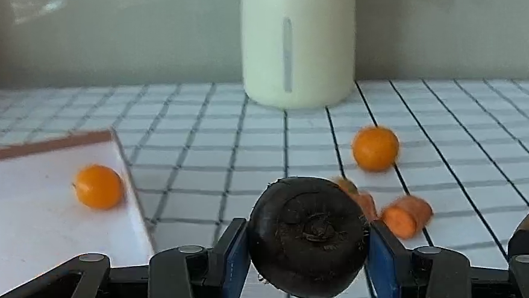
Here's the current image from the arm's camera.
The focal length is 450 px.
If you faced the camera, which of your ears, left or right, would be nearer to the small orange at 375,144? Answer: left
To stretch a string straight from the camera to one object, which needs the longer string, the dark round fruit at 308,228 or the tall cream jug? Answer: the tall cream jug
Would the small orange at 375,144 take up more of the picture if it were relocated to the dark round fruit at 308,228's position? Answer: yes
